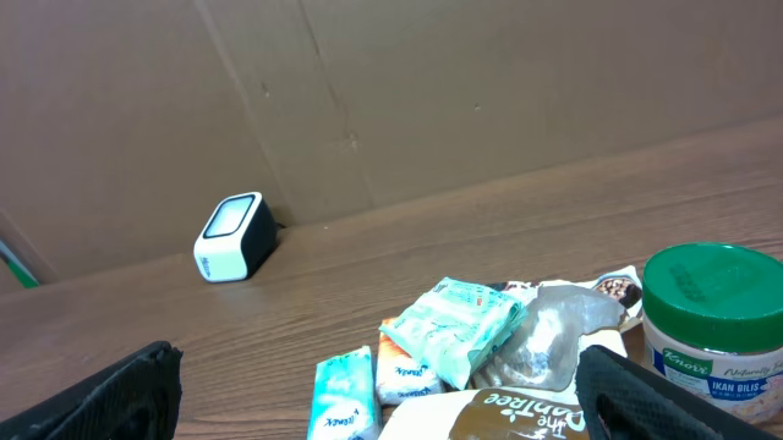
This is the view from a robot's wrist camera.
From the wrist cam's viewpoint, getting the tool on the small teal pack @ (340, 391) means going down.
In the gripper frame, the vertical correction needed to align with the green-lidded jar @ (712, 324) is 0.059 m down.
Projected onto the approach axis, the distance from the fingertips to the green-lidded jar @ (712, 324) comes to 0.086 m.
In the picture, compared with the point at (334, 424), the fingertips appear higher.
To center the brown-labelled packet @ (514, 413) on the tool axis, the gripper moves 0.063 m to the right and 0.099 m down.
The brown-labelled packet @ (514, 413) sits 0.135 m from the gripper's fingertips.
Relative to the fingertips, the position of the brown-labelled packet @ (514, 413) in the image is lower.
